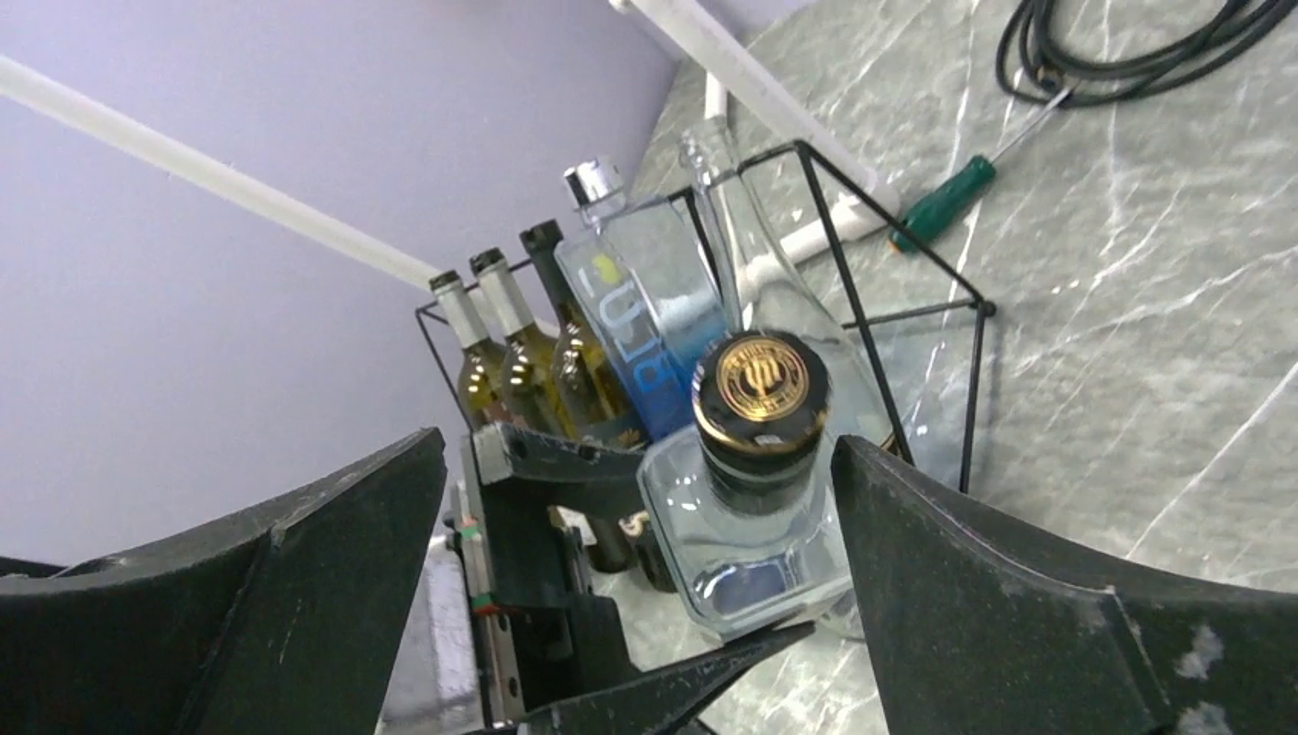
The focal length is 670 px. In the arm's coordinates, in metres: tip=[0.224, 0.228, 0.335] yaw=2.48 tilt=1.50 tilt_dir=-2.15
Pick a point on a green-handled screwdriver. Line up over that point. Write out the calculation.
Green-handled screwdriver: pixel (939, 205)
Spot straight below the gripper: (1126, 644)
Gap right in the picture ≈ -0.011 m
Gap up in the picture ≈ 0.299 m
Picture right, in the arm's axes = (cos(yaw), sin(yaw)) = (cos(2.48), sin(2.48)) = (-0.789, 0.614)
Picture up, in the arm's axes = (-sin(yaw), cos(yaw)) = (-0.614, -0.789)
Move = gap right × picture right + gap up × picture up = -0.011 × (-0.789, 0.614) + 0.299 × (-0.614, -0.789) = (-0.175, -0.243) m
New position = tip + move = (0.224, 0.228) + (-0.175, -0.243) = (0.049, -0.015) m
Distance to move = √((-0.175)² + (-0.243)²) = 0.299 m
Lined up already (within 0.02 m)? 0.299 ≥ 0.02, so no
